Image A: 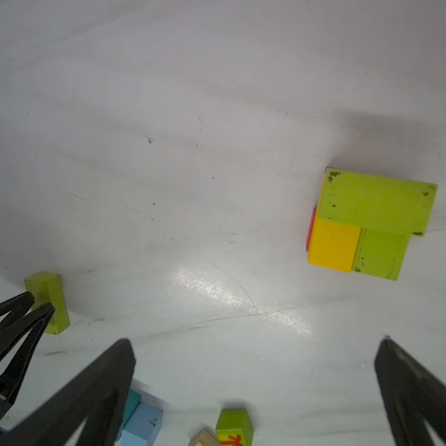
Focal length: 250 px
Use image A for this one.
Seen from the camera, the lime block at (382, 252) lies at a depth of 167 mm.
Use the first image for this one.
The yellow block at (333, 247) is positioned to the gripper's right.
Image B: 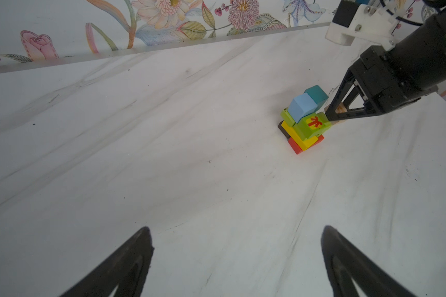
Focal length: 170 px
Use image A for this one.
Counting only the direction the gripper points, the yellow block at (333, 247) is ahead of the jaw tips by 81 mm.
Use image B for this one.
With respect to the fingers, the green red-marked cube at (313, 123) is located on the right.
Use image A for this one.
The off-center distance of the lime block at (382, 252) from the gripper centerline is 88 mm to the right.
